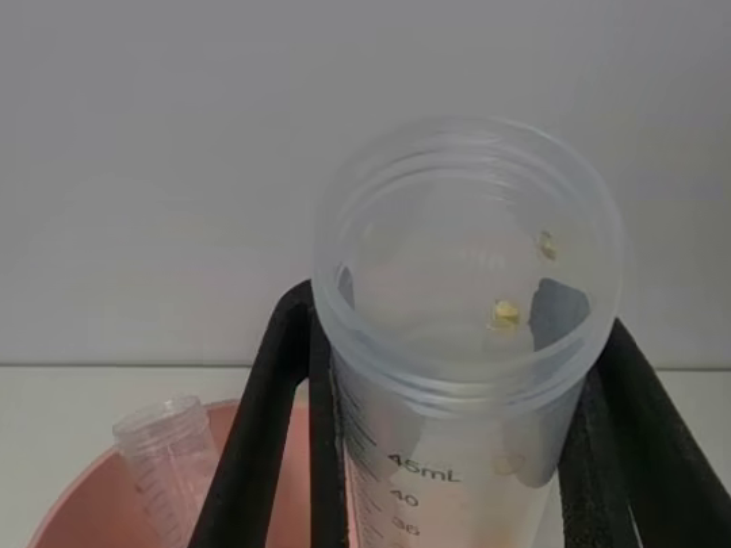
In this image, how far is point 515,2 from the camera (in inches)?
10.30

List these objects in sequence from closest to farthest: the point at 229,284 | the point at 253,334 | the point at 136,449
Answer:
the point at 136,449 → the point at 229,284 → the point at 253,334

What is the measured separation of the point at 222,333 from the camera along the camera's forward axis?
0.388 m

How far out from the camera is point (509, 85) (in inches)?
11.20

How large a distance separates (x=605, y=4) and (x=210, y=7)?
0.116 m

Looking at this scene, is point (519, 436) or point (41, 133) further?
point (41, 133)

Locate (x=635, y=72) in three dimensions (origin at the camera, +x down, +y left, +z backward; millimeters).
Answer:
(-63, -85, -280)

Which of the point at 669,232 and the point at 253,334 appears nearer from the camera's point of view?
the point at 669,232

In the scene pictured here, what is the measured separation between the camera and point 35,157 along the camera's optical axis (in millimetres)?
308

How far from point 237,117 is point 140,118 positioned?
0.033m

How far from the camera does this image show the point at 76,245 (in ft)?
1.126

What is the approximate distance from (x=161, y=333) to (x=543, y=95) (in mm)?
198

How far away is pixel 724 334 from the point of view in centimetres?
38.7

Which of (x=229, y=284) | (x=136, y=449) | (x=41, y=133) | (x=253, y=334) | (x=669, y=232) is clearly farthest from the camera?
(x=253, y=334)

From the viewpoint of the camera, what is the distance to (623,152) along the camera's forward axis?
30.6 cm

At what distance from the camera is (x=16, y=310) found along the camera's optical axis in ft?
1.235

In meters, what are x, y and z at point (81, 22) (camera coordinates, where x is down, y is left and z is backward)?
(-0.075, 0.085, -0.267)

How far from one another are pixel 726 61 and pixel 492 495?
0.212 meters

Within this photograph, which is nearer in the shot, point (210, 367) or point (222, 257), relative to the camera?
point (222, 257)

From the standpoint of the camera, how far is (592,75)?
0.281 m

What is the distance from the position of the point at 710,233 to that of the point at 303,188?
0.156 metres

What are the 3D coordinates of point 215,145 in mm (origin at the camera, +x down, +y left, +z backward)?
(-44, 51, -304)
